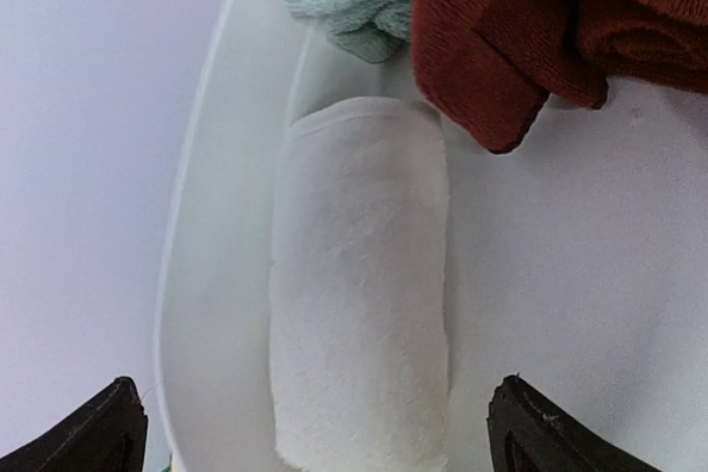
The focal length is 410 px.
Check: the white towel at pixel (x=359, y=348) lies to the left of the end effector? No
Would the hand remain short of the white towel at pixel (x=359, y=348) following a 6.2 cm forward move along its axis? No
